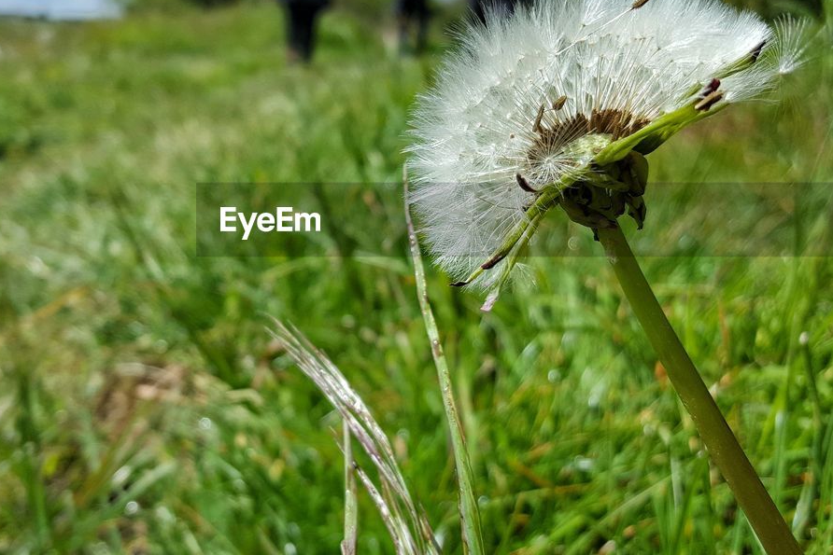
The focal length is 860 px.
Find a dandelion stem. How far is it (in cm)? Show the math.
Location: (698, 401)
Edges: (602, 228), (784, 554)
Span in the image = √((784 - 602)² + (554 - 228)²) = 373 px
Physical span ≈ 4.0 cm
Distance from the camera = focal length × physical span / span in the image = 860 × 4.0 / 373 = 9.2 cm
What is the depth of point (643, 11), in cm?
10.9
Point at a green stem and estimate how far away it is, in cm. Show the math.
Location: (447, 397)
Edges: (404, 172), (476, 551)
Span in the image = √((476 - 404)² + (551 - 172)²) = 386 px
Physical span ≈ 4.7 cm
Distance from the camera = focal length × physical span / span in the image = 860 × 4.7 / 386 = 10.5 cm
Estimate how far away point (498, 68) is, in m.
0.110
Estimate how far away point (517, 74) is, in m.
0.108
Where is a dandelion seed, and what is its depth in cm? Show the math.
Location: (571, 104)
Edges: (413, 203), (735, 10)
Span in the image = √((735 - 413)² + (203 - 10)²) = 375 px
Physical span ≈ 4.7 cm
Distance from the camera = focal length × physical span / span in the image = 860 × 4.7 / 375 = 10.8 cm
